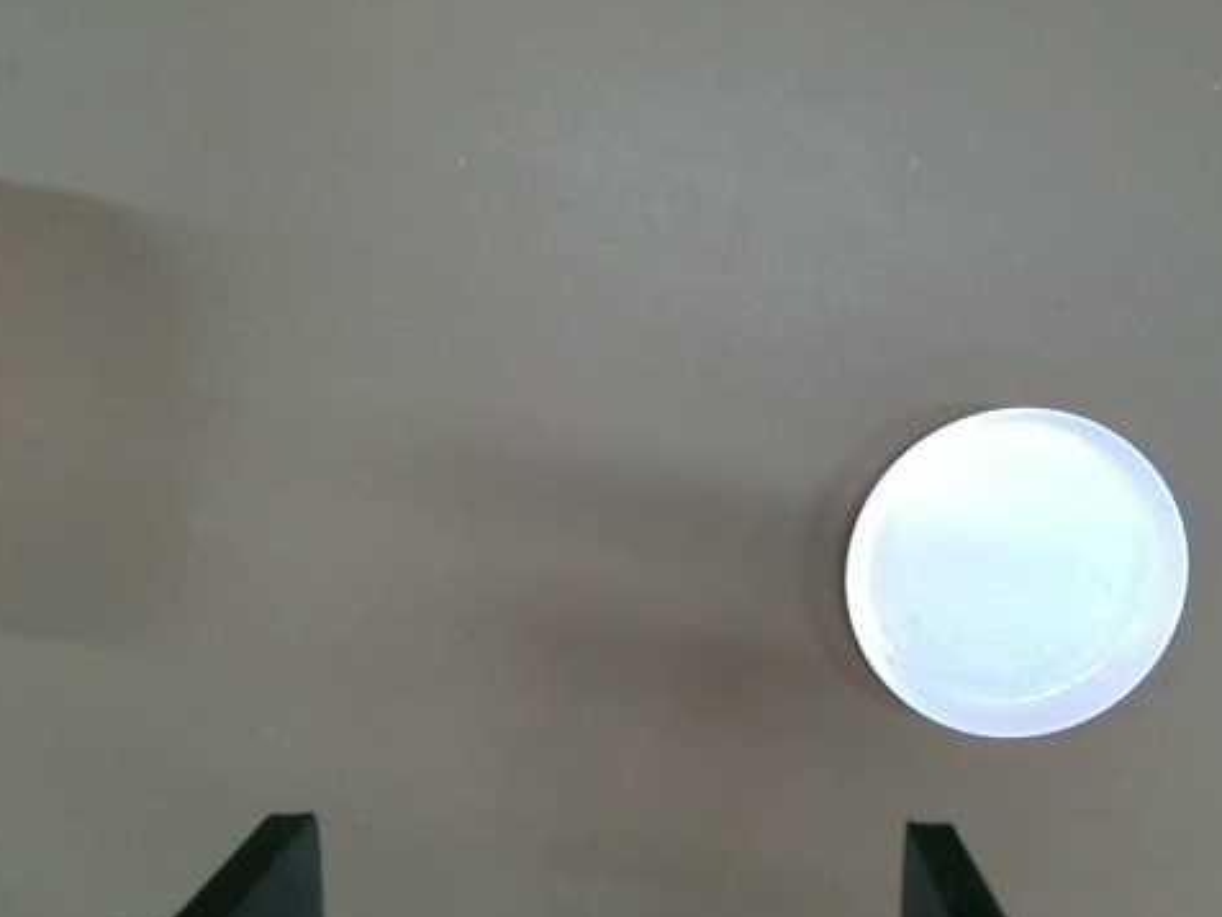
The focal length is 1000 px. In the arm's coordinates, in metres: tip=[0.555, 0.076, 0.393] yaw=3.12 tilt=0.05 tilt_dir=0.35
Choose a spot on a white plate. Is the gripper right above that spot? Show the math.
White plate: pixel (1020, 545)
Spot straight below the gripper: (693, 495)
Offset right in the picture ~ 0.182 m
Offset up in the picture ~ -0.028 m
Picture right, in the arm's axes = (cos(yaw), sin(yaw)) = (cos(3.12), sin(3.12)) = (-1.000, 0.022)
Picture up, in the arm's axes = (-sin(yaw), cos(yaw)) = (-0.022, -1.000)
Move = offset right * picture right + offset up * picture up = 0.182 * (-1.000, 0.022) + (-0.028) * (-0.022, -1.000) = (-0.181, 0.032) m
Goal = tip + move = (0.555, 0.076) + (-0.181, 0.032) = (0.374, 0.108) m
Length of the move = sqrt((-0.181)**2 + 0.032**2) = 0.184 m
Lined up (within 0.02 m)? 0.184 >= 0.02, so no
